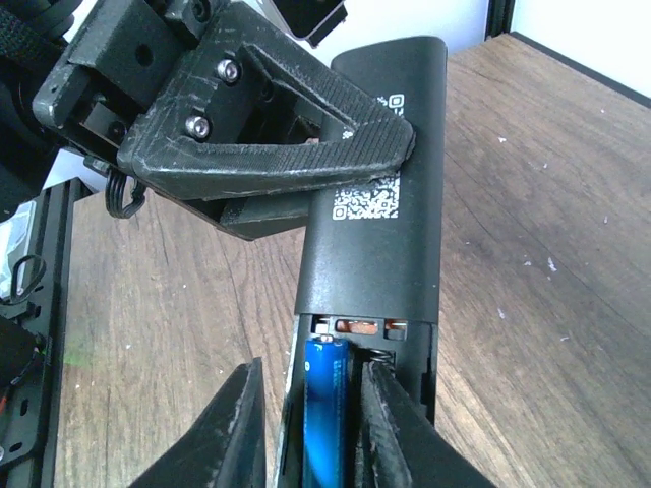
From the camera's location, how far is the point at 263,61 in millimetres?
128

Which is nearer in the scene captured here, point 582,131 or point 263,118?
point 263,118

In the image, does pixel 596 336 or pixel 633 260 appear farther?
pixel 633 260

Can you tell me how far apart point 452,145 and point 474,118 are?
6.1 centimetres

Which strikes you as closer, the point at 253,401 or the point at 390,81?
the point at 253,401

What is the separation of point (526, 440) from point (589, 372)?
74mm

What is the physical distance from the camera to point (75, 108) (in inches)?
4.67

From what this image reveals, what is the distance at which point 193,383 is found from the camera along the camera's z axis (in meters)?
0.35

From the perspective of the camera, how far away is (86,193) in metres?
0.61

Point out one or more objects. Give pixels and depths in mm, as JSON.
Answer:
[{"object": "blue loaded battery", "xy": [326, 408], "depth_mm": 93}]

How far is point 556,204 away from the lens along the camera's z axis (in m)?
0.40

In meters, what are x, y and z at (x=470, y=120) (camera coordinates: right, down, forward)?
(0.189, -0.159, 0.508)

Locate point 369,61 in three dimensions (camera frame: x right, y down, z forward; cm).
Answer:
(1.5, -5.9, 12.8)

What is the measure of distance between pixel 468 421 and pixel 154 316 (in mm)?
311

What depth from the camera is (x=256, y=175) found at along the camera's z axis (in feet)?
0.38

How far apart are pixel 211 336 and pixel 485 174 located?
13.41 inches

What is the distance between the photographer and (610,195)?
393 mm

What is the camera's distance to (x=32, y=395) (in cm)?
36.5
